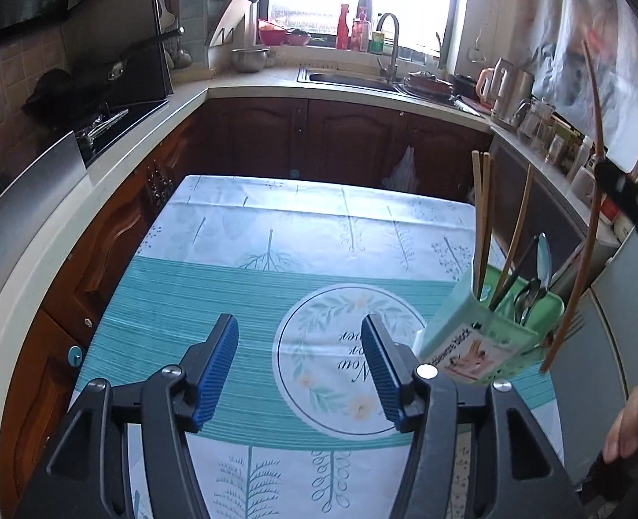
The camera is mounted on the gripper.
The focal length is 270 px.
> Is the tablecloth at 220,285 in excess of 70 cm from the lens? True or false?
false
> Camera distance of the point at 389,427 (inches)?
9 in
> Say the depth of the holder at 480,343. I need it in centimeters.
20 cm
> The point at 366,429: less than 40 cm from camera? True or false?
true
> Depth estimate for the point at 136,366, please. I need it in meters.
0.25 m
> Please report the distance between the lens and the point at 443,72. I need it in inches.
45 in
